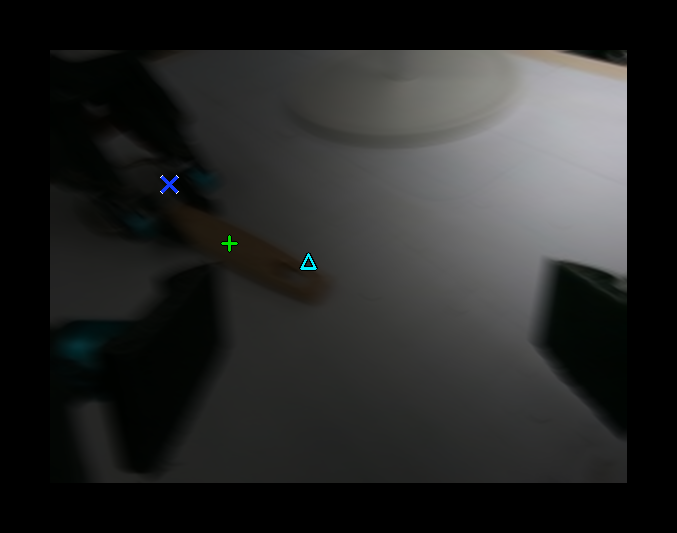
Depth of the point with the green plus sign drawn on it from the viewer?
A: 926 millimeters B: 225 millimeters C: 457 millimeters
B: 225 millimeters

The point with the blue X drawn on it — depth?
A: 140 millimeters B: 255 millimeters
B: 255 millimeters

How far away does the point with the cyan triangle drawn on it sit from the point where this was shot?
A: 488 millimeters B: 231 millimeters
B: 231 millimeters

